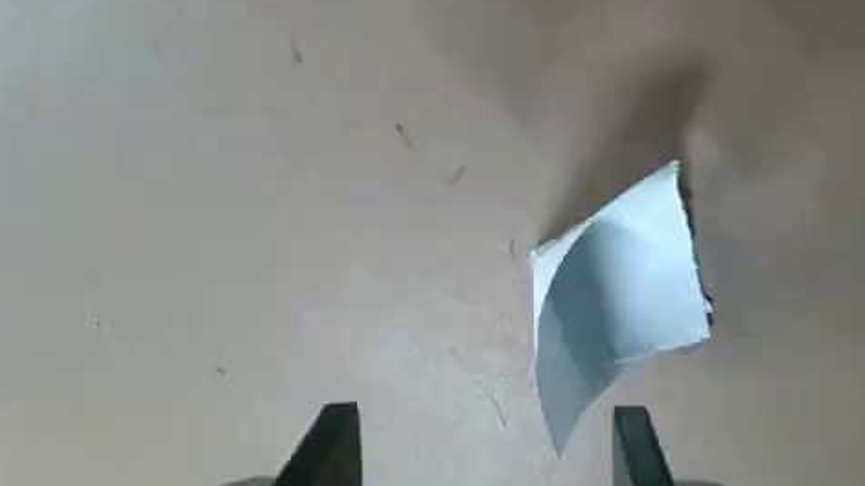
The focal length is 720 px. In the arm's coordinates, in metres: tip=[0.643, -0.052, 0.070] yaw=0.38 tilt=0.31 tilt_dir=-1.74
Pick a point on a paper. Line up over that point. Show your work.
Paper: pixel (622, 286)
Where the gripper would land: (530, 303)
Offset right in the picture: about 0.025 m
Offset up in the picture: about 0.004 m
Picture right, in the arm's axes = (cos(yaw), sin(yaw)) = (cos(0.38), sin(0.38)) = (0.929, 0.371)
Picture up, in the arm's axes = (-sin(yaw), cos(yaw)) = (-0.371, 0.929)
Move = offset right * picture right + offset up * picture up = 0.025 * (0.929, 0.371) + 0.004 * (-0.371, 0.929) = (0.022, 0.013) m
Target = tip + move = (0.643, -0.052) + (0.022, 0.013) = (0.665, -0.039) m
Distance to move = sqrt(0.022^2 + 0.013^2) = 0.026 m
Lined up to begin with (within 0.02 m)? 0.026 >= 0.02, so no
